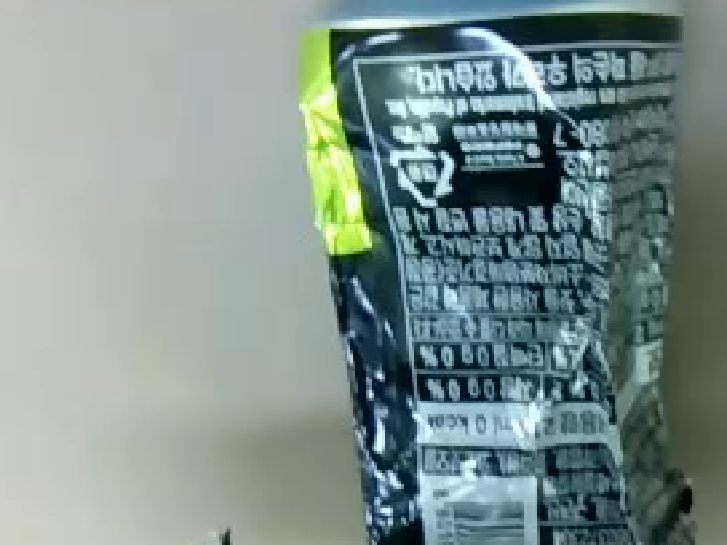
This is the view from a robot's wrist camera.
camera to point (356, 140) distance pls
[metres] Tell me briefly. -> From where the picture was taken, point (356, 140) is about 0.118 metres away.
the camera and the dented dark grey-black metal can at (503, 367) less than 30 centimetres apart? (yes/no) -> Yes.
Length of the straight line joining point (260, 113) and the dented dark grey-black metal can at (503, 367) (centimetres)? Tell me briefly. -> distance from point (260, 113) to the dented dark grey-black metal can at (503, 367) is roughly 6.6 centimetres
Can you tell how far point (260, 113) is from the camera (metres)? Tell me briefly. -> Point (260, 113) sits 0.161 metres from the camera.
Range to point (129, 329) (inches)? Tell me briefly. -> The distance from the camera to point (129, 329) is 7.0 inches.
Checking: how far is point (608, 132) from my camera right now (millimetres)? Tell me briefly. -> The camera sees point (608, 132) at a depth of 111 millimetres.
